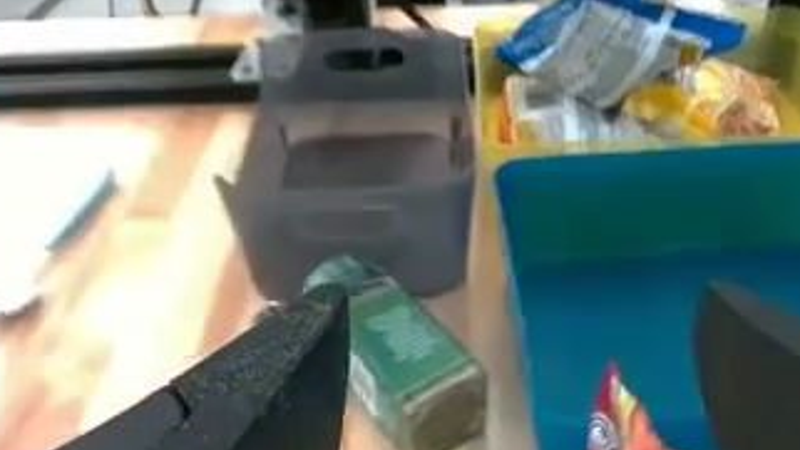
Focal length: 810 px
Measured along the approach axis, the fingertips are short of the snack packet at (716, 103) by 408 mm.
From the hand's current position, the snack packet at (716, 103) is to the right.
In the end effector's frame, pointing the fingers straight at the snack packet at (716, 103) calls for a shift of 161 mm to the right and 79 mm down.
